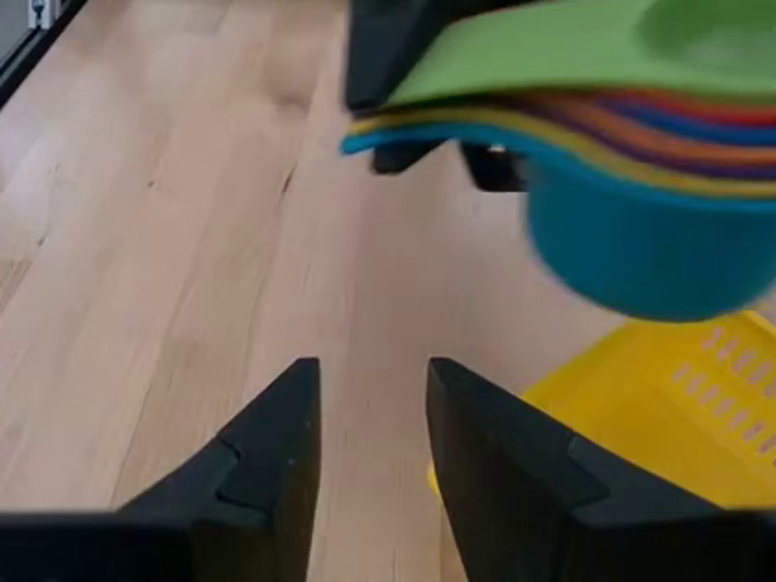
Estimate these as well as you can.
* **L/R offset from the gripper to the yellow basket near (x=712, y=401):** Right by 0.155 m
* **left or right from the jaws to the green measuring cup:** Right
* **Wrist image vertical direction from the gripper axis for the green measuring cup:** Up
